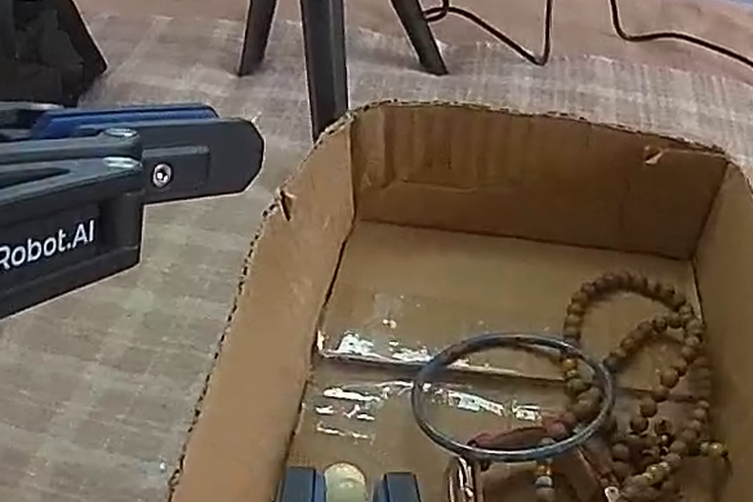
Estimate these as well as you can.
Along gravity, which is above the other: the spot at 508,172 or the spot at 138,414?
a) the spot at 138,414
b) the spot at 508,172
b
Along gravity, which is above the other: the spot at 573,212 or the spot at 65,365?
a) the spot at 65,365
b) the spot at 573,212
b
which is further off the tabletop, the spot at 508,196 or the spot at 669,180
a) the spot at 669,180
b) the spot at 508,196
a
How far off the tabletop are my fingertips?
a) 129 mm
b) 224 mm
a
